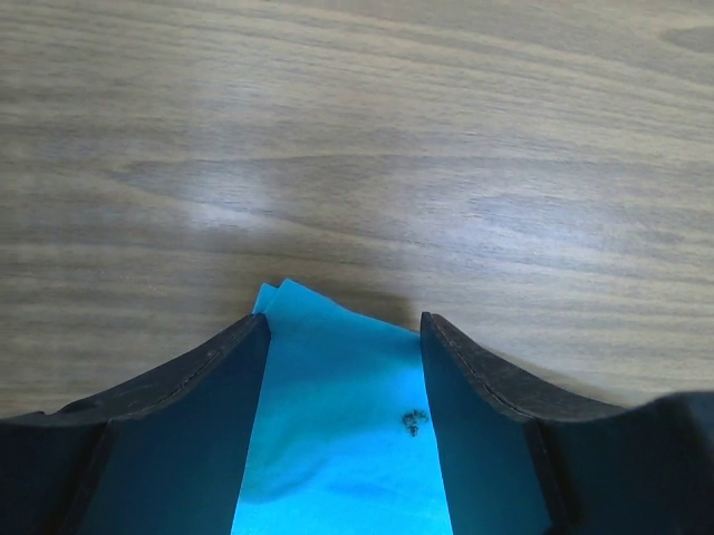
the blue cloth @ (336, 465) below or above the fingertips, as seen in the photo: below
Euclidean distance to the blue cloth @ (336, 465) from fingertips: 58 mm
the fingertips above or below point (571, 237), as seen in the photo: below
